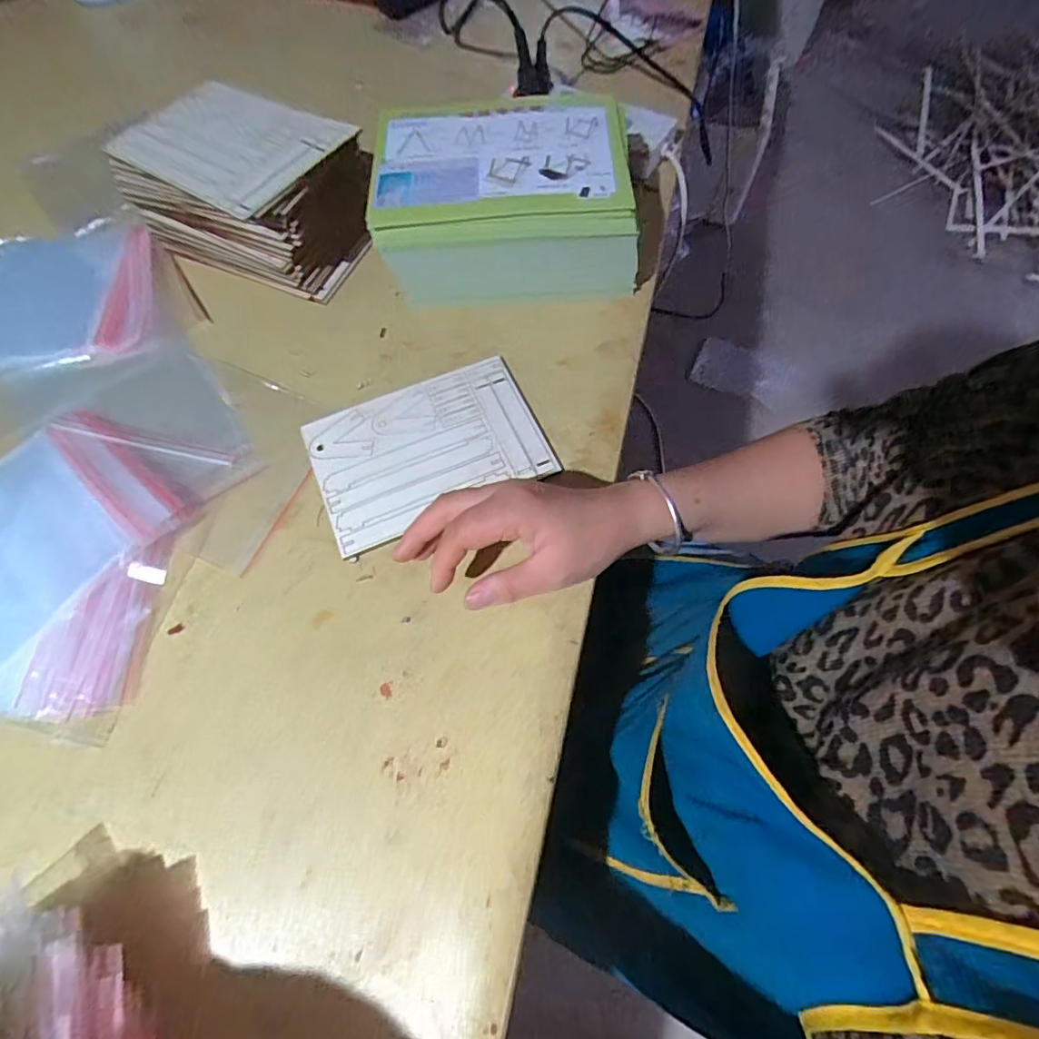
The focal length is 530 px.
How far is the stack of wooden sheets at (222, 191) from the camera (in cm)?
50.0
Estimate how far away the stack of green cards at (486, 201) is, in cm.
47.8
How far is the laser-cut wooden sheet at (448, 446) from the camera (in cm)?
43.2
